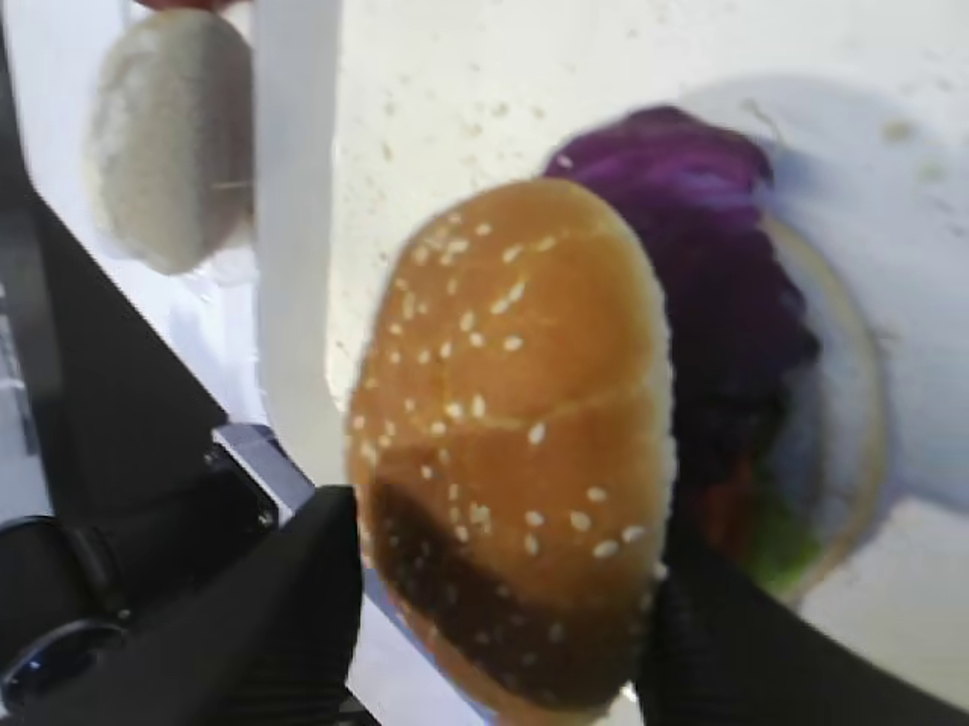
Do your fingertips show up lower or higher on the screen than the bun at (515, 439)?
lower
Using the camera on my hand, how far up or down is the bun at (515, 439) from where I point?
31 mm up
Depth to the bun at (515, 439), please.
89 mm
